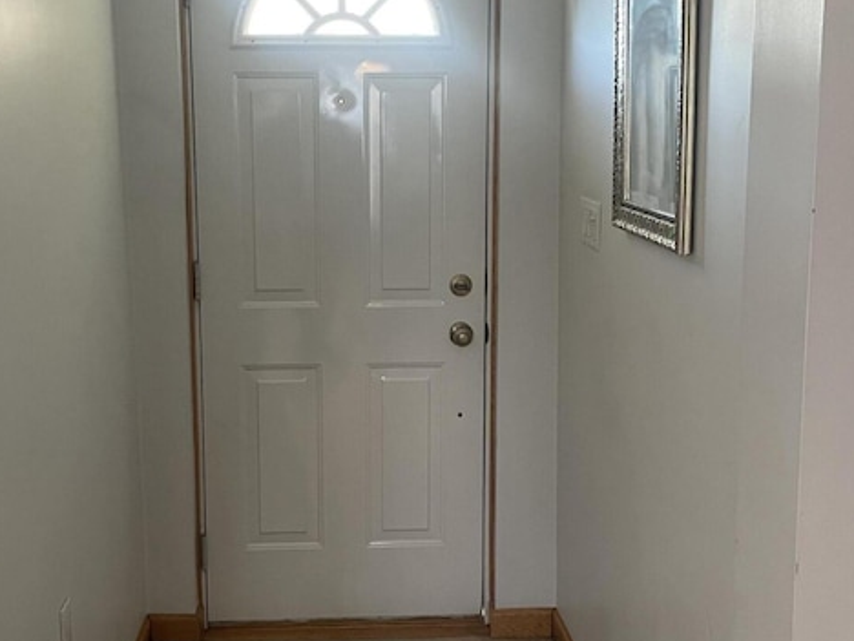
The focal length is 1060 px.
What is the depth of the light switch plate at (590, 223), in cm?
251.6
